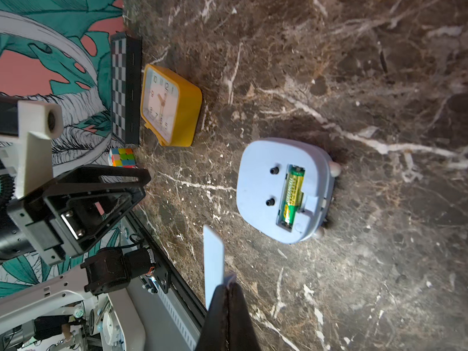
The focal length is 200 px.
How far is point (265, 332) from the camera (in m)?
0.27
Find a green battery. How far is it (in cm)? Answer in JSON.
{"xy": [293, 201], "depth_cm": 18.0}
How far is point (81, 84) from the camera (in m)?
0.56
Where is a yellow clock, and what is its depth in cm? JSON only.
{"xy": [162, 89], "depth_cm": 35.8}
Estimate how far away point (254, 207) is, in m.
0.21
